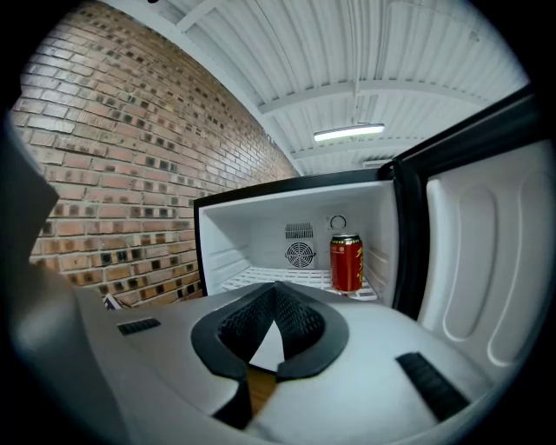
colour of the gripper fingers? black
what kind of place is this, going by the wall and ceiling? An indoor space with a brick wall and a white ribbed ceiling.
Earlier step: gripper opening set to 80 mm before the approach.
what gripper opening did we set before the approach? 80 mm
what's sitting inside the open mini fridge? a drink can
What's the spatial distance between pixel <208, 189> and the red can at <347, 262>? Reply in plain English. I'd say 83.5 cm.
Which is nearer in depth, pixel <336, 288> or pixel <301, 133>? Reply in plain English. Pixel <336, 288> sits closer.
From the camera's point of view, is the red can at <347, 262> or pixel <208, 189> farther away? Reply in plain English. Pixel <208, 189> lies farther out.
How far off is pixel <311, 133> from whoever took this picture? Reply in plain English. Looks like 220.6 cm.
